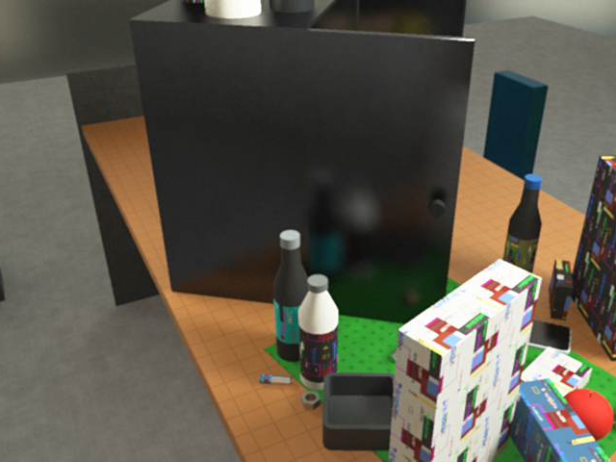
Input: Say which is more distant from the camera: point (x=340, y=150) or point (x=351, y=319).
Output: Point (x=351, y=319).
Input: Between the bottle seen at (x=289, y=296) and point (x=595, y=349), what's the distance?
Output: Approx. 54 cm.
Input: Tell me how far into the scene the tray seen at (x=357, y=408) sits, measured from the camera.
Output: Approx. 97 cm.
